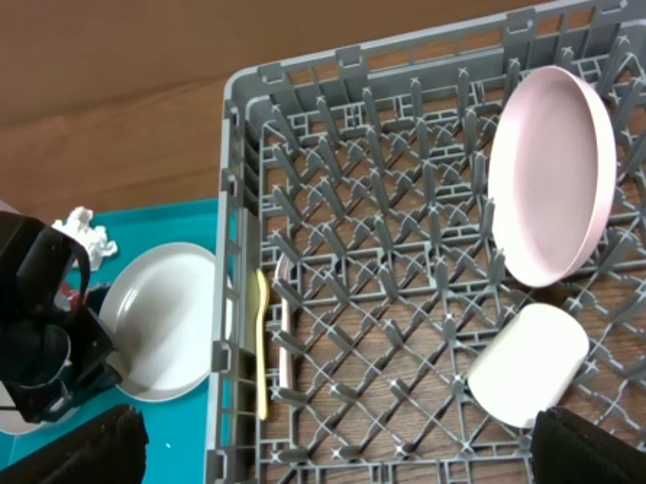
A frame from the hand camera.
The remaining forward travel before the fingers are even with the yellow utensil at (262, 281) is 38.6 centimetres.
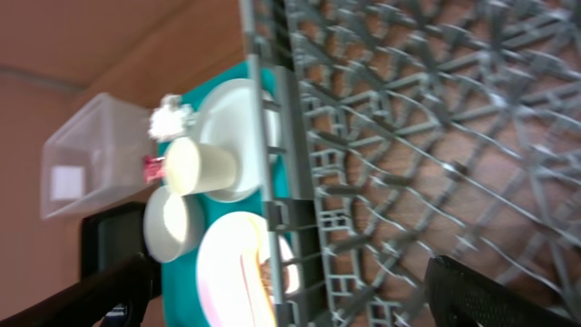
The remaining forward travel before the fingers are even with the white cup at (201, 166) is 26.3 centimetres.
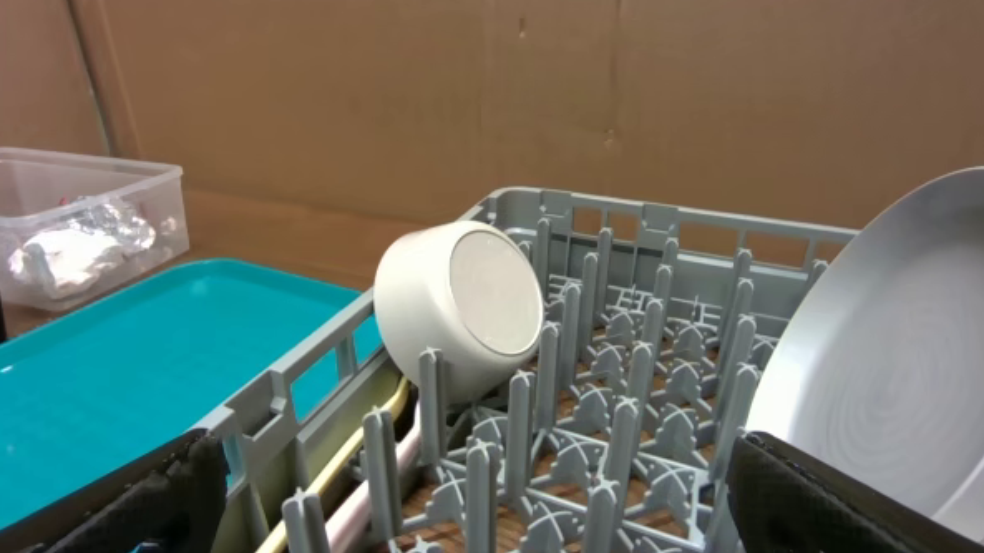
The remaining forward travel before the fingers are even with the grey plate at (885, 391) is 11.9 centimetres.
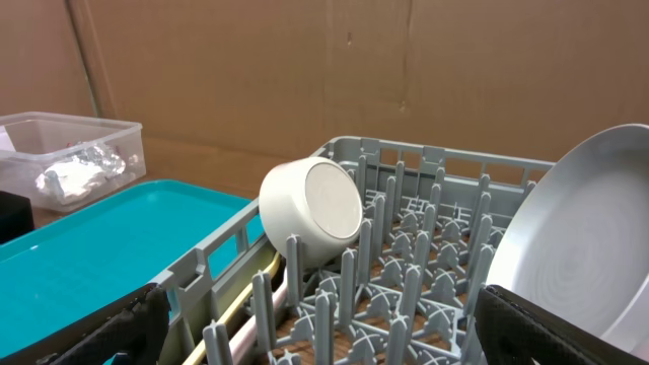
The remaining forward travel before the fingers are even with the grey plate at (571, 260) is 11.9 centimetres.
